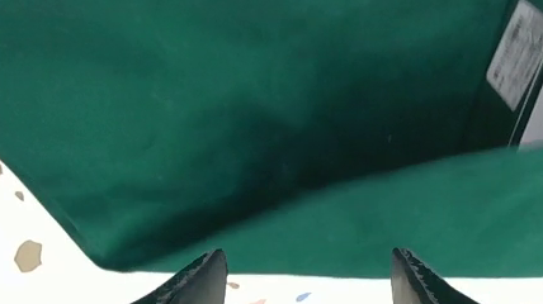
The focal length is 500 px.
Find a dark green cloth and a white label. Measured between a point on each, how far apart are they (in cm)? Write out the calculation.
Dark green cloth: pixel (189, 50), depth ~ 19.9 cm
White label: pixel (519, 56), depth ~ 21.9 cm
Gap in the image plane ~ 14.1 cm
Depth gap = 21.9 - 19.9 = 2.0 cm
Distance = sqrt(gap in the image plane**2 + depth gap**2) = sqrt(14.1**2 + 2.0**2) = 14.2 cm
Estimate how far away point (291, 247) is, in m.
0.25
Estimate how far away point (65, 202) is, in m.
0.22
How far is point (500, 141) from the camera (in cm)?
23.3
